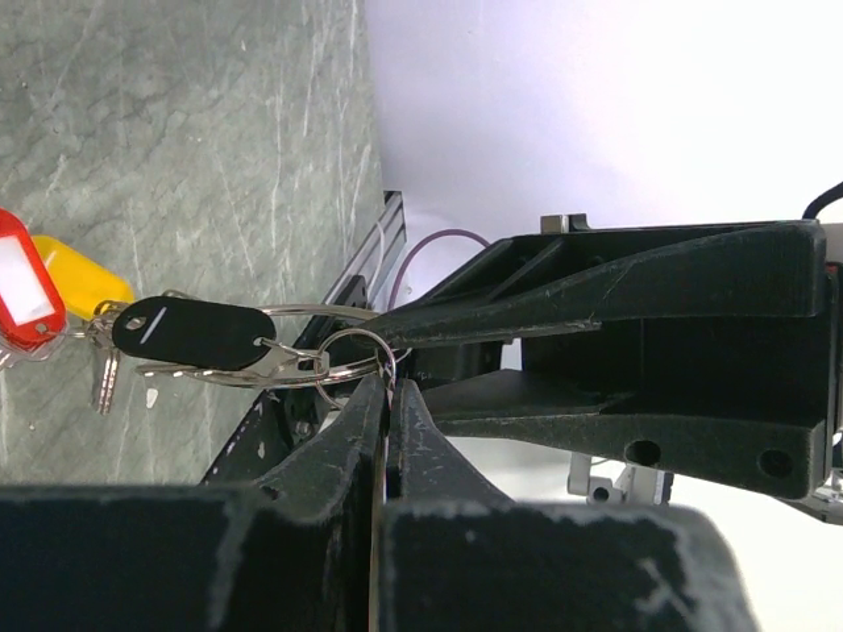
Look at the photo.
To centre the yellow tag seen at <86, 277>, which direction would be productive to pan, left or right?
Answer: Left
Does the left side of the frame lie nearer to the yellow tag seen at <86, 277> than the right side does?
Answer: Yes
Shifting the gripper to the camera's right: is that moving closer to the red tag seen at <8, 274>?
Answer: No
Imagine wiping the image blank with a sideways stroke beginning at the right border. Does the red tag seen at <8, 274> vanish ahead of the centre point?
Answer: No
